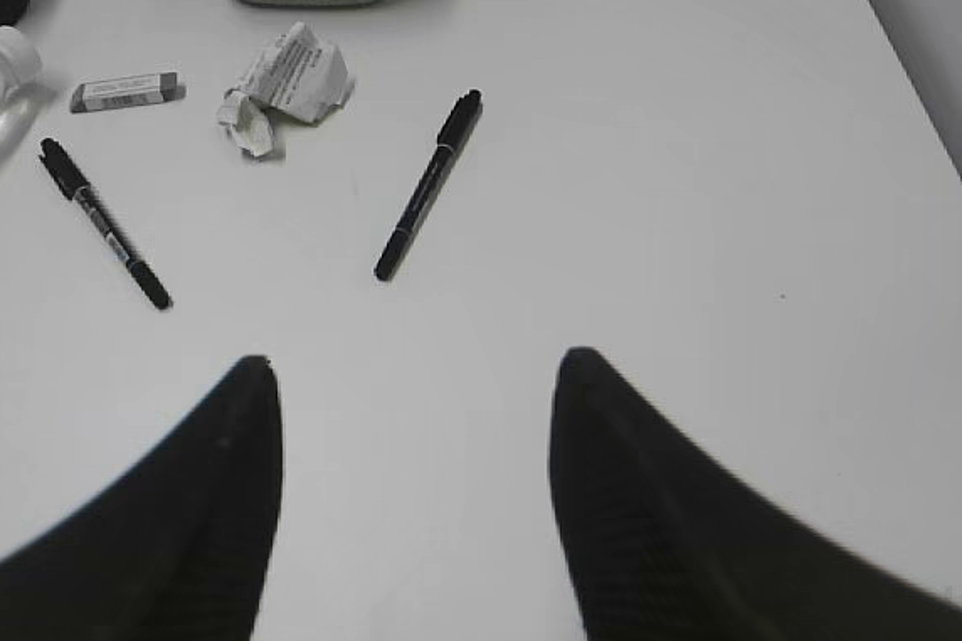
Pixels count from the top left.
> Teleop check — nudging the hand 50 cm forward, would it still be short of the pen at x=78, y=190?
No.
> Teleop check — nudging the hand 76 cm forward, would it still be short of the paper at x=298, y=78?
No.
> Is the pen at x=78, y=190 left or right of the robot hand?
Left.
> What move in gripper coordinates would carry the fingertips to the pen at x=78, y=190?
0.175 m left, 0.082 m down, 0.318 m forward.
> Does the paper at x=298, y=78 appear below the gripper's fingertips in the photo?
No.
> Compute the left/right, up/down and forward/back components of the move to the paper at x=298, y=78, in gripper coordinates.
0.061 m left, 0.033 m down, 0.364 m forward.
